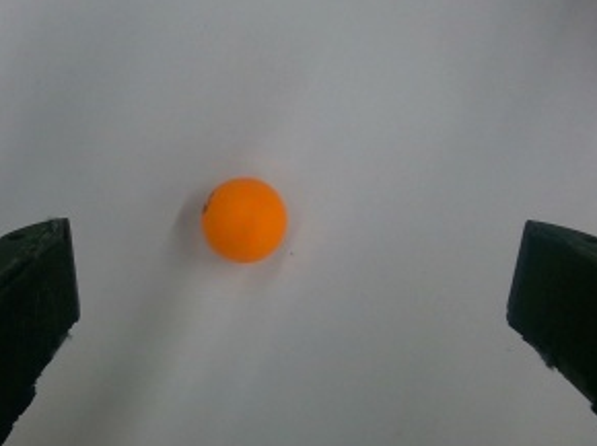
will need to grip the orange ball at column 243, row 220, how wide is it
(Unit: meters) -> 0.040 meters.
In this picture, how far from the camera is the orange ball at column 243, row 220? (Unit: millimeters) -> 199 millimeters.
